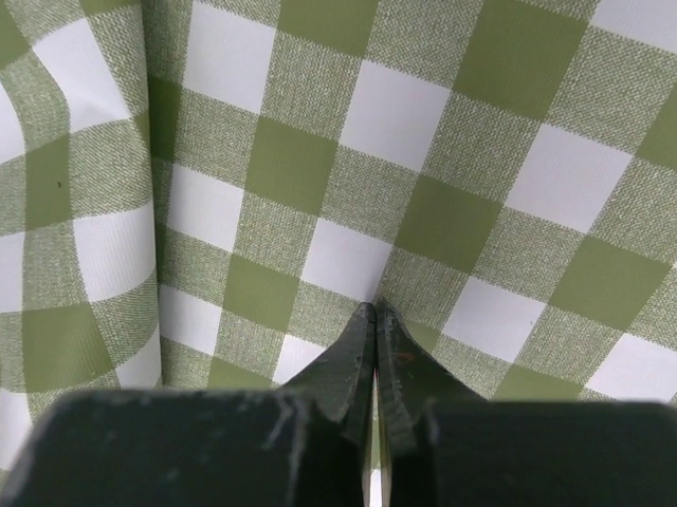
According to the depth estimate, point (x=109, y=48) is 5.0 inches from the camera.
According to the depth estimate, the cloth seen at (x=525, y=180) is 4.7 inches from the camera.
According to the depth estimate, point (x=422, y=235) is 5.3 inches from the camera.
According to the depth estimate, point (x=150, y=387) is 6.7 inches from the camera.
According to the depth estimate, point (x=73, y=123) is 5.4 inches from the camera.
